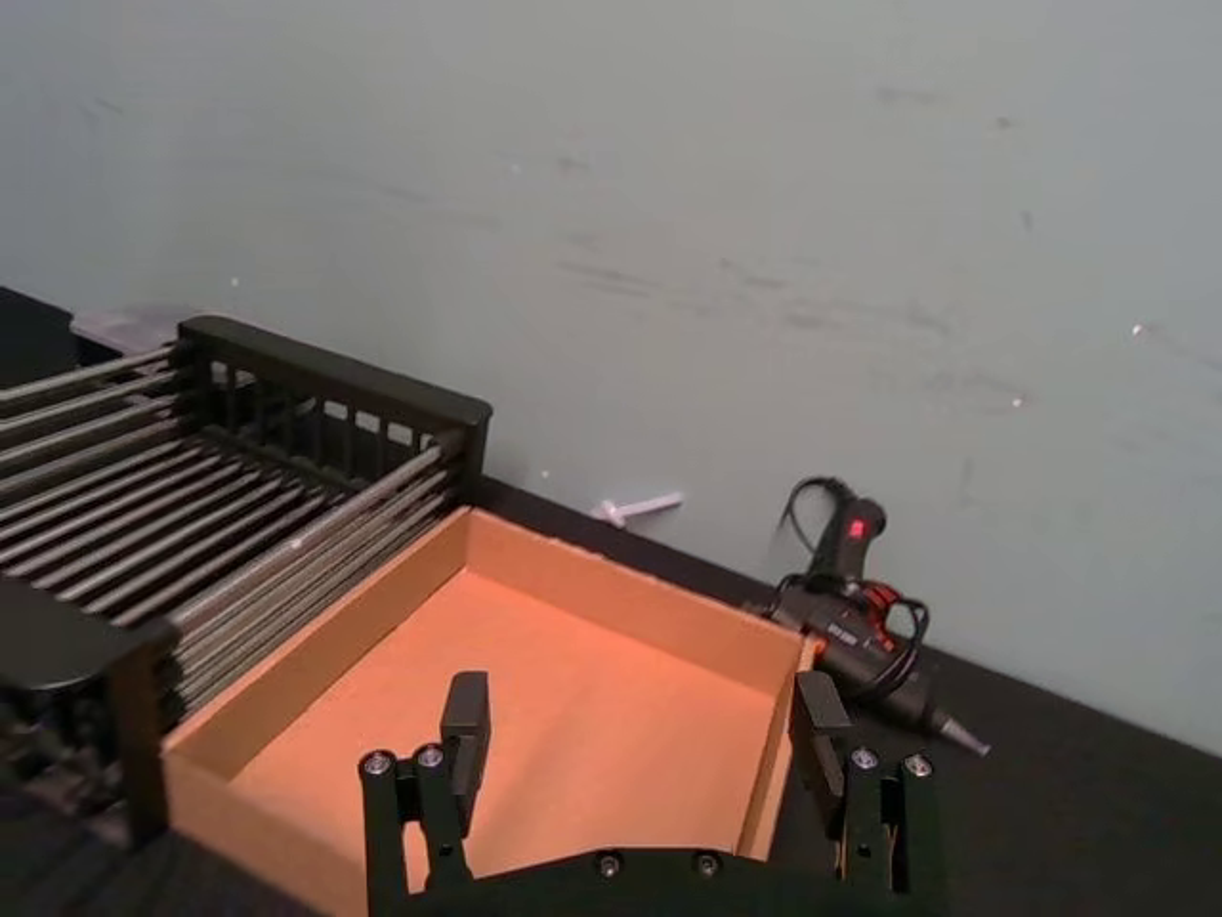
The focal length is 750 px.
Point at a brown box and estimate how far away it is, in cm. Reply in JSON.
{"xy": [642, 692], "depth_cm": 37.3}
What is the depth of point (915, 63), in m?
0.365
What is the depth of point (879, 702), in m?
0.377
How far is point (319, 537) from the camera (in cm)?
31.5
